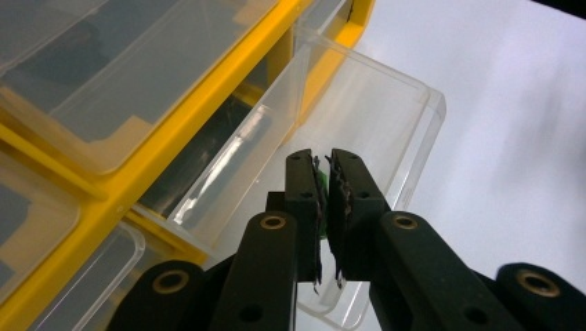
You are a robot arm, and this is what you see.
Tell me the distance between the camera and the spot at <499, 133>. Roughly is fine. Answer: Approximately 263 millimetres.
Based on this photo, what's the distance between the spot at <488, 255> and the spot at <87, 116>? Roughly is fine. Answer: That's roughly 252 millimetres.
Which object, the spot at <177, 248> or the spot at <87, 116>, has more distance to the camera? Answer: The spot at <177, 248>.
